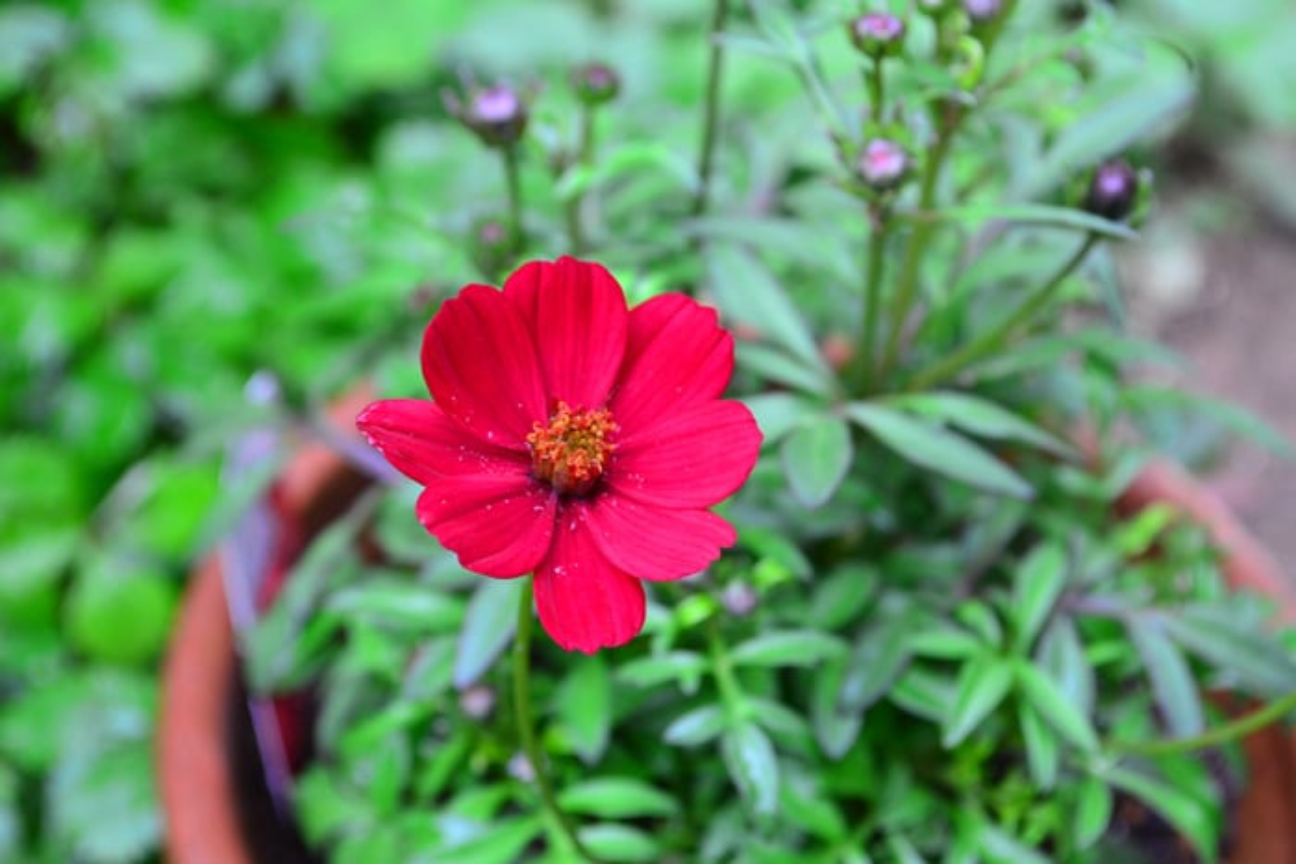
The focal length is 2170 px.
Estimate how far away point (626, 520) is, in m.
0.252
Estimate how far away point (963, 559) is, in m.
0.324
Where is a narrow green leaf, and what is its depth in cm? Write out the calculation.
Position in the image: (982, 419)
Opposite edges: (887, 396), (1076, 450)
Apparent span = sqrt((1076 - 887)^2 + (450 - 396)^2) = 197 px
Physical span ≈ 2.7 cm
Distance = focal length * physical span / apparent span = 2170 * 2.7 / 197 = 29.7 cm
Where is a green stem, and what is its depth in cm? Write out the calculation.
Position in the image: (921, 237)
Opposite edges: (884, 378), (954, 104)
Apparent span = sqrt((954 - 884)^2 + (378 - 104)^2) = 283 px
Physical span ≈ 4.0 cm
Distance = focal length * physical span / apparent span = 2170 * 4.0 / 283 = 30.7 cm
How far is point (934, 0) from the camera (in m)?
0.284
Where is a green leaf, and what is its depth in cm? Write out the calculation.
Position in the image: (1037, 217)
Opposite edges: (939, 209), (1137, 232)
Apparent span = sqrt((1137 - 939)^2 + (232 - 209)^2) = 199 px
Physical span ≈ 2.5 cm
Distance = focal length * physical span / apparent span = 2170 * 2.5 / 199 = 27.3 cm
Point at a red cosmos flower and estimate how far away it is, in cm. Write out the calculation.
Position in the image: (574, 443)
Opposite edges: (460, 295), (682, 576)
Apparent span = sqrt((682 - 460)^2 + (576 - 295)^2) = 358 px
Physical span ≈ 4.2 cm
Distance = focal length * physical span / apparent span = 2170 * 4.2 / 358 = 25.5 cm
